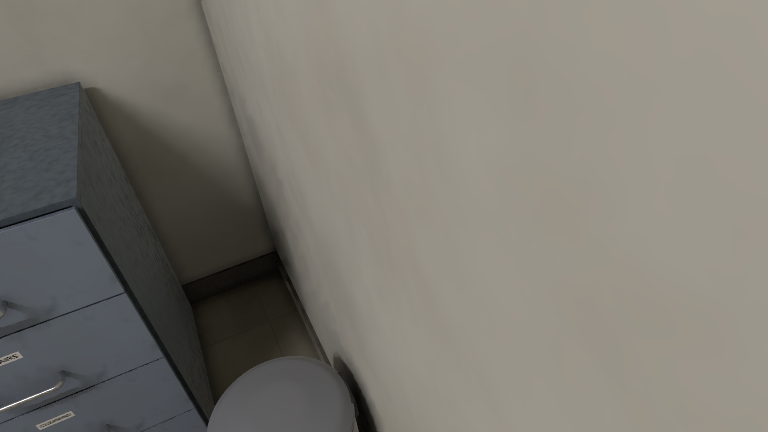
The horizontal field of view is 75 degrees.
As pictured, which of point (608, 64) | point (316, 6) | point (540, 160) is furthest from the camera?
point (316, 6)

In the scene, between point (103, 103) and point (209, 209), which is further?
point (209, 209)

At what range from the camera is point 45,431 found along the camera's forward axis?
926 mm

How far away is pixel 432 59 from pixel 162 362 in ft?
3.001

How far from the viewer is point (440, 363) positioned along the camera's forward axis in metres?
0.407

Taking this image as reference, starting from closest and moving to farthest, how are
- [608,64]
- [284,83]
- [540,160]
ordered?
1. [608,64]
2. [540,160]
3. [284,83]

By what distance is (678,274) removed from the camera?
152 mm

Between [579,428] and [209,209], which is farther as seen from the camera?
[209,209]

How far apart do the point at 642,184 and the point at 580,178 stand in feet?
0.087

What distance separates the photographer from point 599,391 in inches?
8.37

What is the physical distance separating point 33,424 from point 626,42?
1.121 meters

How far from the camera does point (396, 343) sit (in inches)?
20.64

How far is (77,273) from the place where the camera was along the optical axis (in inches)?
30.97

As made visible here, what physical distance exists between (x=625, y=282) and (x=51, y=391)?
3.167ft

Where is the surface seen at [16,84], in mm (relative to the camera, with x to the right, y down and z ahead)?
(-783, -280, 1067)

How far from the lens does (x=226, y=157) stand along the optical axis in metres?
1.365

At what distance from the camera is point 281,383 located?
86.7 centimetres

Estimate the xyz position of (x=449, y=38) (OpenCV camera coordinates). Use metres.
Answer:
(0.029, -0.080, 0.226)

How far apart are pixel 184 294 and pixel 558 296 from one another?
1466mm

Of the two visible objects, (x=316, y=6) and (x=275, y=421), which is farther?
(x=275, y=421)

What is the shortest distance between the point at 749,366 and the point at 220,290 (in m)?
1.586

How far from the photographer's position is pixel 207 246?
1.491 meters

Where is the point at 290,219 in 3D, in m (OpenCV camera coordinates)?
(-0.185, 0.007, 0.994)
